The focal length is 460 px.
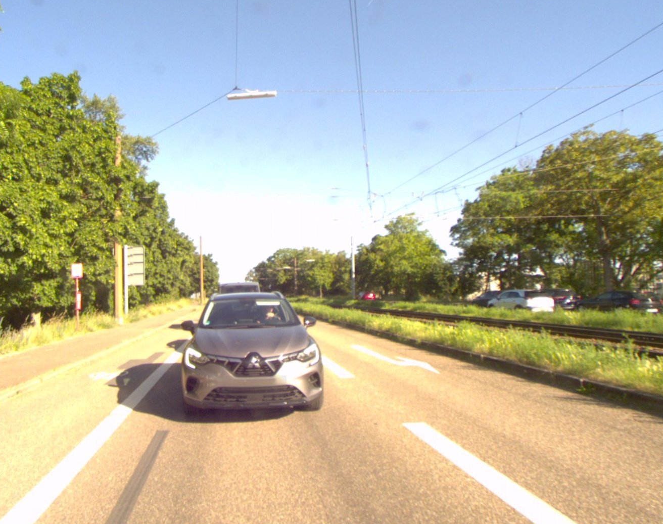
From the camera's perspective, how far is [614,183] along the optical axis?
4018cm

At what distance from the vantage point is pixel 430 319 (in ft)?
85.2

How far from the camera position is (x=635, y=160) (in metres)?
34.3

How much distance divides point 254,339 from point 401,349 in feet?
26.7

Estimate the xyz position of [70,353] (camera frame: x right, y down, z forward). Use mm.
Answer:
(-7800, 2699, 12291)

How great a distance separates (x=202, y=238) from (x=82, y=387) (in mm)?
70051

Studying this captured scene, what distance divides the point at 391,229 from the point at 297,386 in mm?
69101

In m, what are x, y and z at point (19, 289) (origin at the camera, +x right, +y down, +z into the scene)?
(-10.07, 0.84, 13.08)

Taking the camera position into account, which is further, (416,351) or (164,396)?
(416,351)

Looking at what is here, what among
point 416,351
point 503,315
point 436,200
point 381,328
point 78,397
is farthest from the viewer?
point 436,200

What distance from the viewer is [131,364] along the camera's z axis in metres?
10.7

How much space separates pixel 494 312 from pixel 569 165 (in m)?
15.3

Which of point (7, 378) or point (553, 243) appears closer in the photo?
point (7, 378)

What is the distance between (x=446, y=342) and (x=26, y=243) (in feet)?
35.6

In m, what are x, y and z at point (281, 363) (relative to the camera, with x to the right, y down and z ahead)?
(-0.60, 1.15, 5.11)

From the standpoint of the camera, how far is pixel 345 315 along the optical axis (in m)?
22.0

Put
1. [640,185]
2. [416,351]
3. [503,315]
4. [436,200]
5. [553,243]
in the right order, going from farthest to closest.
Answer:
[553,243] → [640,185] → [436,200] → [503,315] → [416,351]

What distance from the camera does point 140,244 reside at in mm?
31237

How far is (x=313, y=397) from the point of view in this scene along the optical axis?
5446mm

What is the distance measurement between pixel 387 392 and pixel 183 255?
4209 cm

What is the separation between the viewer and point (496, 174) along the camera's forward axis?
4862cm

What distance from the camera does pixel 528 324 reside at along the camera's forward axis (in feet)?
71.7
